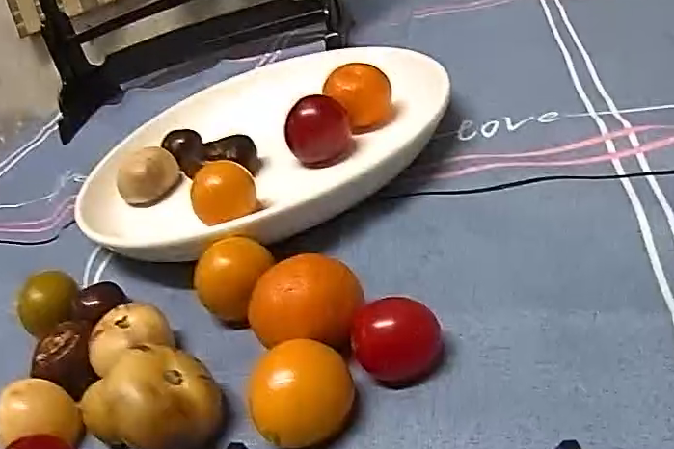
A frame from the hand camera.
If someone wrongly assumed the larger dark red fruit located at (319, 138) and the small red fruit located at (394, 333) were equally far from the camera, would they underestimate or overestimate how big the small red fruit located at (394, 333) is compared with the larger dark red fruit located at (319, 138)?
overestimate

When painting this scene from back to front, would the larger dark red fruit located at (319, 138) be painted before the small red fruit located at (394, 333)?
yes

